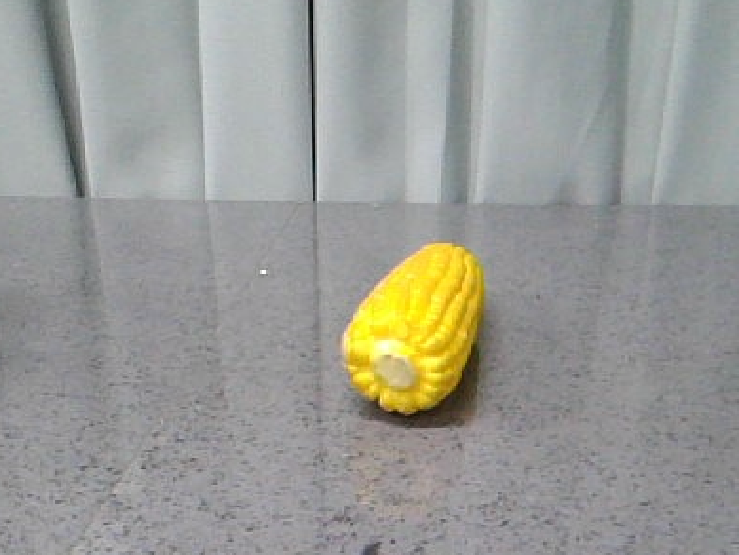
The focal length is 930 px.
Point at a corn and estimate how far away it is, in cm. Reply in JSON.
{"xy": [416, 325], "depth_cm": 37.2}
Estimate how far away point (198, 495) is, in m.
0.33
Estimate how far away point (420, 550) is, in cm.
30.1
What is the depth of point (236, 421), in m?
0.39
